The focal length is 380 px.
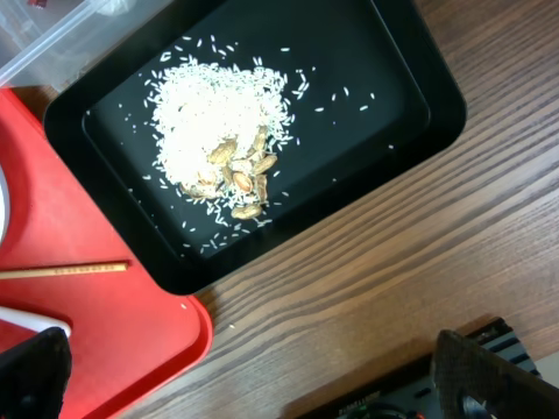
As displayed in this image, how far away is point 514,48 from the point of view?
0.960 ft

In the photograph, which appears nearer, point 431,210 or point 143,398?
point 431,210

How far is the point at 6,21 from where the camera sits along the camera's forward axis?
282 millimetres

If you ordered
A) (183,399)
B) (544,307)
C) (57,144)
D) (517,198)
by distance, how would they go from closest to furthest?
(57,144) < (517,198) < (544,307) < (183,399)

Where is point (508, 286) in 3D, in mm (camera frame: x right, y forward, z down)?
(202, 350, 69)

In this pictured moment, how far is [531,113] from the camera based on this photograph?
306 millimetres

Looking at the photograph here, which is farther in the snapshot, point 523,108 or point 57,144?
point 523,108

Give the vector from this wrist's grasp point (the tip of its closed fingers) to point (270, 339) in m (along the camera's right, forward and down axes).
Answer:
(-0.002, 0.275, 0.092)

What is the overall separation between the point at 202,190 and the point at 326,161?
0.11 m

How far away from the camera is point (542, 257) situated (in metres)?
0.34

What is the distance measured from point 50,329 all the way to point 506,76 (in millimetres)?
337

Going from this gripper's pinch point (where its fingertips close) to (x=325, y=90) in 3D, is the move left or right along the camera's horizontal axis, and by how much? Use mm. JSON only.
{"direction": "right", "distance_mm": 43}

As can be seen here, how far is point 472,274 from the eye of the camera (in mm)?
347

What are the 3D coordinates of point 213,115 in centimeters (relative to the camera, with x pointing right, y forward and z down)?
(-5.4, 30.3, -7.6)

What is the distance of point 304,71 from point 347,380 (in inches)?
11.60

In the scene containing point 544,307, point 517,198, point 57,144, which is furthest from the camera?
point 544,307

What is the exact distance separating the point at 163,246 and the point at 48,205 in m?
0.11

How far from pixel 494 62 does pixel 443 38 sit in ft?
0.14

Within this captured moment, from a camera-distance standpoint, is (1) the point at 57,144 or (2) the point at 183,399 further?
(2) the point at 183,399

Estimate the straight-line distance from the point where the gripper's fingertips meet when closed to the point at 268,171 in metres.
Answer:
0.23

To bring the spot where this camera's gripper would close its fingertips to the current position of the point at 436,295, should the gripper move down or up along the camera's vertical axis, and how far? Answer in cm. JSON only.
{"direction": "down", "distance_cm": 4.3}

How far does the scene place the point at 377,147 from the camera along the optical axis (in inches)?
12.34

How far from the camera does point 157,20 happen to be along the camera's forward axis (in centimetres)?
25.8

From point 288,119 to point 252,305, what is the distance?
17.6 cm

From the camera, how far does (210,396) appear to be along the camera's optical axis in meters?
0.39

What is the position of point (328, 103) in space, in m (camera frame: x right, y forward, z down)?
(0.039, 0.303, -0.084)

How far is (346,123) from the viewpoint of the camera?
1.011 ft
